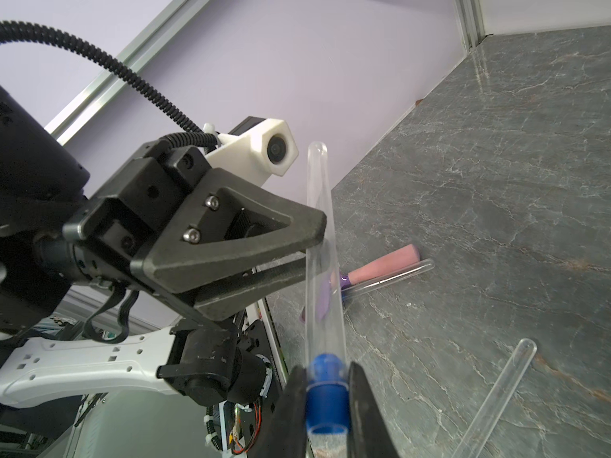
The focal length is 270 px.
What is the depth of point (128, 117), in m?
0.443
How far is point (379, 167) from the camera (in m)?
0.544
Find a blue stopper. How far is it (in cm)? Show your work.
Location: (327, 404)
Endpoints: (307, 394), (348, 393)
Apparent size = √((348 − 307)² + (394 − 393)²) = 41 px
True size ≈ 1.2 cm
Distance = focal length × true size ÷ apparent size = 270 × 1.2 ÷ 41 = 7.9 cm
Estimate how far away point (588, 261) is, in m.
0.265
